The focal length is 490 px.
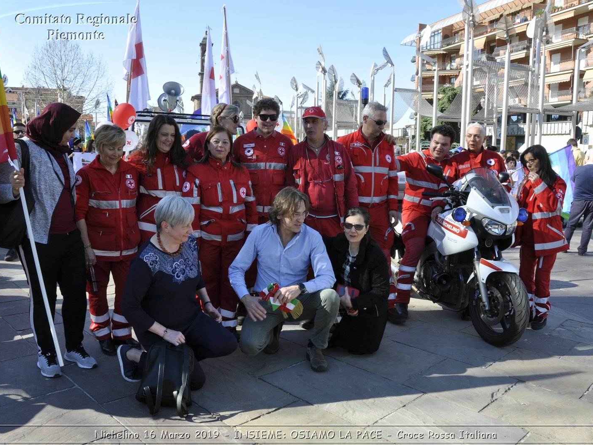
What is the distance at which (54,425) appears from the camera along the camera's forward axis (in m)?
2.77

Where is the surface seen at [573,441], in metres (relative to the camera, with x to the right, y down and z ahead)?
(1.53, 1.21, 2.70)

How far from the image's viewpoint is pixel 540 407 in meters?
3.07

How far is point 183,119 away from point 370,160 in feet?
9.58

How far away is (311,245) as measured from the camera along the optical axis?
387cm

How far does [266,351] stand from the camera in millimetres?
3893

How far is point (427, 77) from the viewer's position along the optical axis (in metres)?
54.4

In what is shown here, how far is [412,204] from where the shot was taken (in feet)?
16.5

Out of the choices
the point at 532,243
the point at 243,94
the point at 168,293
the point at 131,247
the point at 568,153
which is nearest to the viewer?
the point at 168,293

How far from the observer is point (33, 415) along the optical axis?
289cm

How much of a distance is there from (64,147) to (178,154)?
2.83ft

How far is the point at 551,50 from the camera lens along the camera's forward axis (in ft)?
140

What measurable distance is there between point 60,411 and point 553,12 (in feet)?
151

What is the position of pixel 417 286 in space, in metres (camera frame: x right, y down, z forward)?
(1.25, 0.66, 5.05)

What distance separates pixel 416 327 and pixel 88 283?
2.93 meters

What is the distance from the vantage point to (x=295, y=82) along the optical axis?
88.1ft

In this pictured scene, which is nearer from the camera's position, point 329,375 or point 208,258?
point 329,375

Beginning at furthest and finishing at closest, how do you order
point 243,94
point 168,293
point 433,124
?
point 243,94
point 433,124
point 168,293

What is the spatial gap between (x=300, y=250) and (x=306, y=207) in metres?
0.36

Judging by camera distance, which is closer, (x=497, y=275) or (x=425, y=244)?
(x=497, y=275)

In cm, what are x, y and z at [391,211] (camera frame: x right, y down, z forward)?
(95, -11, 492)

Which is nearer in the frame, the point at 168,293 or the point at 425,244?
the point at 168,293

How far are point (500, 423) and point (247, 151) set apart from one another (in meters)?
2.96
